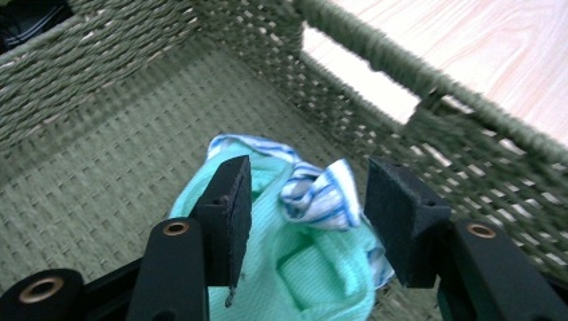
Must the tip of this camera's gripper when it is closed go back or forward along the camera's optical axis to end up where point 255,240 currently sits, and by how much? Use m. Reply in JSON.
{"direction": "forward", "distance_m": 0.037}

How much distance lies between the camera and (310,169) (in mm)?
193

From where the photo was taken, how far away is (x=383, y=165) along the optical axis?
94 mm

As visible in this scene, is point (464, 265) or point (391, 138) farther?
point (391, 138)

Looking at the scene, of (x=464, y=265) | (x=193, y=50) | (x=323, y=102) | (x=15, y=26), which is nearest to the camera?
(x=464, y=265)

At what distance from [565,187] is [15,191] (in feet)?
1.113

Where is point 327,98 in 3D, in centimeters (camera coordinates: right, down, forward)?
(3.1, -4.2, 19.8)

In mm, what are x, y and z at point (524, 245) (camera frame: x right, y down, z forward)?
(125, 44, 148)

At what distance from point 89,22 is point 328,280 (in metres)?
0.255

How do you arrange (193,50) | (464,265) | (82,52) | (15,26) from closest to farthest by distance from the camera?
(464,265), (82,52), (193,50), (15,26)

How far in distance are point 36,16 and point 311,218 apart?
1.695 metres

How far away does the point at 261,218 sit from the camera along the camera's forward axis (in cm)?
15.3

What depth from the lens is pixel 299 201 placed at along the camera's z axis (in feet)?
0.500

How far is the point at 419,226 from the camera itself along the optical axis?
72 mm

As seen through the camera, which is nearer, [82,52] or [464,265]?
[464,265]

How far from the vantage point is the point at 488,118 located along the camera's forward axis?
11.2 centimetres

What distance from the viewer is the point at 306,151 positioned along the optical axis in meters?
0.231

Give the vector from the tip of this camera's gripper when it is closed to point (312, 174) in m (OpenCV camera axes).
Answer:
(0.009, 0.003, 0.076)

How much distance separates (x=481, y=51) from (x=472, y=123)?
8.32 inches

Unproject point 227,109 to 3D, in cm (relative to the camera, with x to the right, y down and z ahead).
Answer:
(-4.8, -4.4, 25.2)

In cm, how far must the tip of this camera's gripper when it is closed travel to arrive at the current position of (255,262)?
6.3

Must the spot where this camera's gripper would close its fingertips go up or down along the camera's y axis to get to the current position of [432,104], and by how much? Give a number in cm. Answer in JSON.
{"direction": "up", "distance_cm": 3.1}

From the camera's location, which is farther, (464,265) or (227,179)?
(227,179)

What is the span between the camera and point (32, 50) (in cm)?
21.2

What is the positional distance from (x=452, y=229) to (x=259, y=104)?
0.204 m

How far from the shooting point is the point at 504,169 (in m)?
0.124

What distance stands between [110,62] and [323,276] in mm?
249
